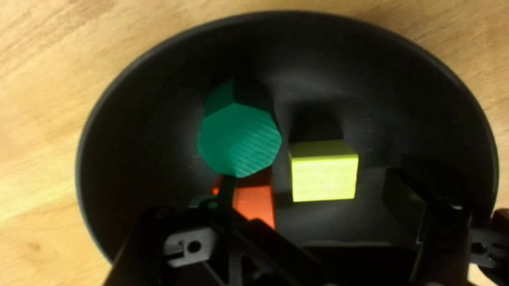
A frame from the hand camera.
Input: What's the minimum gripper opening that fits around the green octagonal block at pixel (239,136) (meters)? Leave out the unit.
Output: 0.033
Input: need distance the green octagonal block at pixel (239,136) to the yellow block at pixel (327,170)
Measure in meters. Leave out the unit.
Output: 0.053
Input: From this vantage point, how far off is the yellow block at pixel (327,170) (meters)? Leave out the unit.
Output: 0.149
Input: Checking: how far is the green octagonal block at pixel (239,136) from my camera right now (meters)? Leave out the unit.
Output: 0.124
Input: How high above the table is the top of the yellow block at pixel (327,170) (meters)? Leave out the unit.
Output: 0.035
